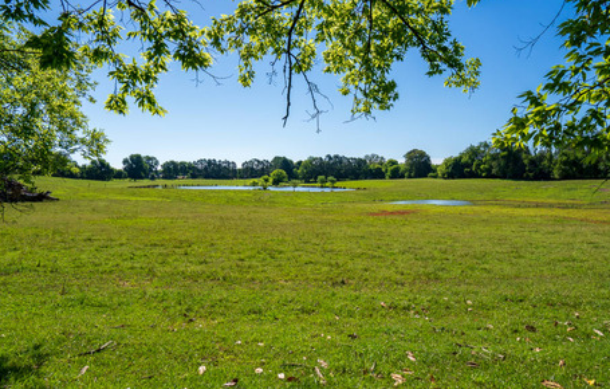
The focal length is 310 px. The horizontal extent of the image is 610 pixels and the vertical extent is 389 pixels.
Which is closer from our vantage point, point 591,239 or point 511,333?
point 511,333

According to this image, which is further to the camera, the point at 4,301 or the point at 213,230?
the point at 213,230

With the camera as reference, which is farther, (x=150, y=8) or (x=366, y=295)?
(x=366, y=295)

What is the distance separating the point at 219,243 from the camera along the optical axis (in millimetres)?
19950

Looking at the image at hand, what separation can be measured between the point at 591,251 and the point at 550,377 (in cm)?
1695

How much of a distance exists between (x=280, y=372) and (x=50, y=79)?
18292mm

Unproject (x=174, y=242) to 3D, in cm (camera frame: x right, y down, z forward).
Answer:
(-828, 300, 2010)

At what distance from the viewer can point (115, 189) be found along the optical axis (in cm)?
8074

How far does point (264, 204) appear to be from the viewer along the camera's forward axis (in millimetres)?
58482

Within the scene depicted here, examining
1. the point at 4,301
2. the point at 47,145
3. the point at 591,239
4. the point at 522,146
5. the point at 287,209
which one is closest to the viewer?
the point at 522,146

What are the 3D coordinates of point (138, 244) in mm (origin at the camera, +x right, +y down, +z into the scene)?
(-9953, 2977, 18925)

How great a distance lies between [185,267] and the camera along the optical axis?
14344mm

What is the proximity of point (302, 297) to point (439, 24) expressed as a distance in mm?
8979

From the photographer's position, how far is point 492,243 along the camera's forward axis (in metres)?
20.5

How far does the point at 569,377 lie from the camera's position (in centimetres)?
598

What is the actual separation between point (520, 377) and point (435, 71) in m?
6.60

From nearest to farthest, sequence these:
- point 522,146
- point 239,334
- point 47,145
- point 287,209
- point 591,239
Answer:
point 522,146
point 239,334
point 47,145
point 591,239
point 287,209

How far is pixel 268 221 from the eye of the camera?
103 feet

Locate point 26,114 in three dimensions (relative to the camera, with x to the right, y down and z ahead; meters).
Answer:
(-11.17, -3.22, 12.53)

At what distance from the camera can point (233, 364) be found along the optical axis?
648 centimetres

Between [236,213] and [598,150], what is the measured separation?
3663cm

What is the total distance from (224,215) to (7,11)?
33206mm

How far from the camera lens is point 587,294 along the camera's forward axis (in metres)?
10.9
